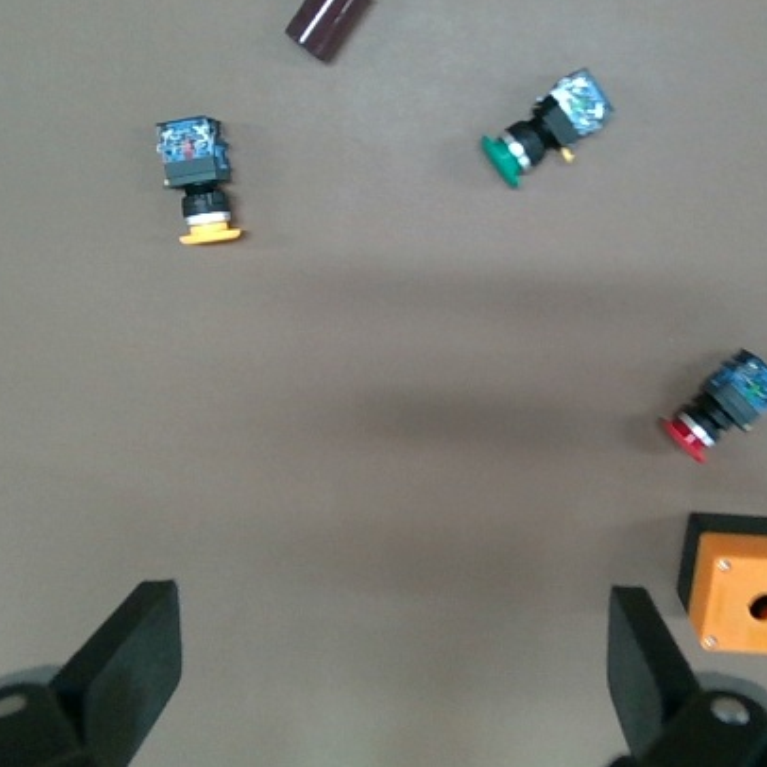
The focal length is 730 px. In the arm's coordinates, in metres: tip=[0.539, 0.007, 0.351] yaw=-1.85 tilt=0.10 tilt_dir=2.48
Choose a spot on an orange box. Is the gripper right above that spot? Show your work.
Orange box: at (756, 579)
Going straight down, the gripper lands at: (447, 315)
Error right in the picture ≈ 0.204 m
Error up in the picture ≈ -0.166 m
Picture right, in the arm's axes = (cos(yaw), sin(yaw)) = (cos(-1.85), sin(-1.85)) = (-0.276, -0.961)
Picture up, in the arm's axes = (-sin(yaw), cos(yaw)) = (0.961, -0.276)
Move = error right × picture right + error up × picture up = 0.204 × (-0.276, -0.961) + (-0.166) × (0.961, -0.276) = (-0.216, -0.150) m
Target = tip + move = (0.539, 0.007) + (-0.216, -0.150) = (0.323, -0.143) m
Length of the move = √((-0.216)² + (-0.150)²) = 0.263 m
Lined up (within 0.02 m)? 0.263 ≥ 0.02, so no
